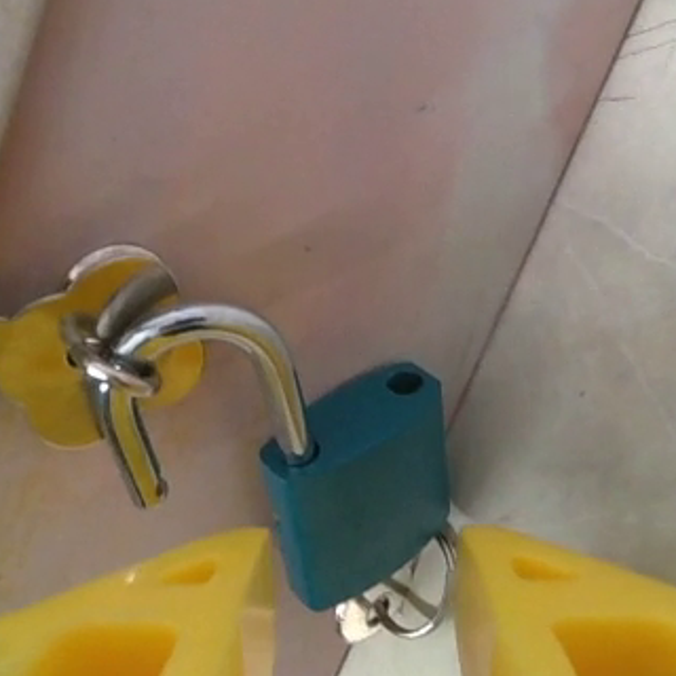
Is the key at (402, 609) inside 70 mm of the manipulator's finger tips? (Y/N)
Y.
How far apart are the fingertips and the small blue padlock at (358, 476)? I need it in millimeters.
12 mm.
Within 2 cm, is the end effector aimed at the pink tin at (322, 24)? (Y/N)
N.
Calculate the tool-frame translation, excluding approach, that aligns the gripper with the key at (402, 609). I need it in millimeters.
Right by 6 mm, down by 29 mm.
